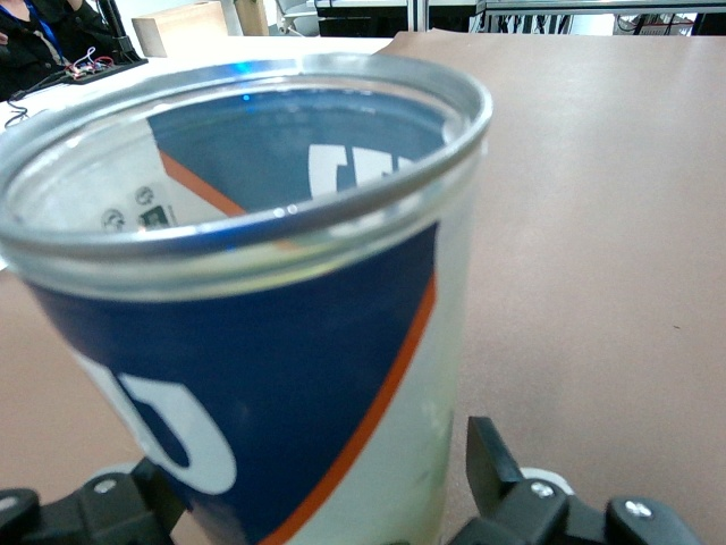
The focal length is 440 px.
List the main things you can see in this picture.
I can see a cup-like container, black gripper fingers, a brown tabletop, a light-coloured box, some wires, metal framing and part of a person.
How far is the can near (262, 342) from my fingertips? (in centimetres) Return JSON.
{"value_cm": 9.4}
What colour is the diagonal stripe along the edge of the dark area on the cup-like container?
The stripe is orange.
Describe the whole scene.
A clear-rimmed container with a blue, white and orange design stands close to the camera on a brown surface, with black gripper fingers on either side of it near the bottom. In the background there are a light-coloured box, some wires, metal framing and part of a person in dark clothing.
